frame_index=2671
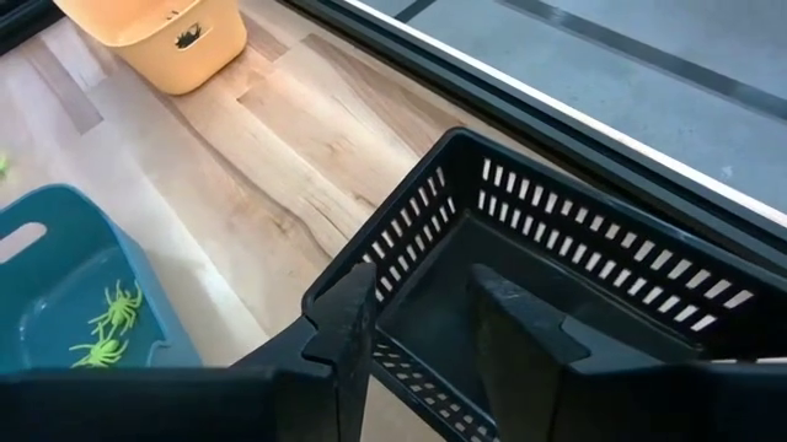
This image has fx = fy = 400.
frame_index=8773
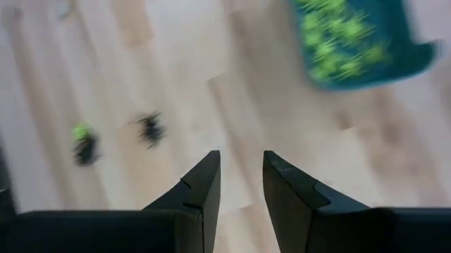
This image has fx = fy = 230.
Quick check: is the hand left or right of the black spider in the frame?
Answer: right
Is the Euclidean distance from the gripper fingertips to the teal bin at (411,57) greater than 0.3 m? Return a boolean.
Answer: false
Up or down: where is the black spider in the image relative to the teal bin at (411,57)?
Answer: down
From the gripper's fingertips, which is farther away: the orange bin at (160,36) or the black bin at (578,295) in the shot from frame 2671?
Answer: orange bin
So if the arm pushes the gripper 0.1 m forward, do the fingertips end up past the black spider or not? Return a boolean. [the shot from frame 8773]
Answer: false
